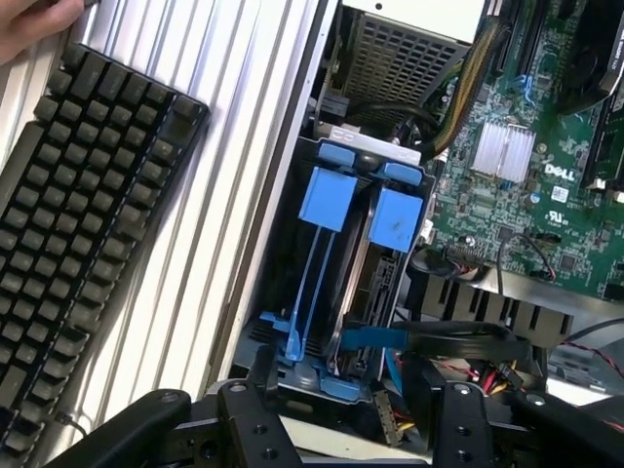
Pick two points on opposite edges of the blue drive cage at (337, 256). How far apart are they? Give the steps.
True size ≈ 12.0 cm
Edges: (300, 390), (368, 151)
Size in the image = √((368 − 300)² + (390 − 151)²) = 248 px
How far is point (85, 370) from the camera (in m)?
0.335
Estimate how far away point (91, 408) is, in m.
0.338
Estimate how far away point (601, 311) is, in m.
0.333
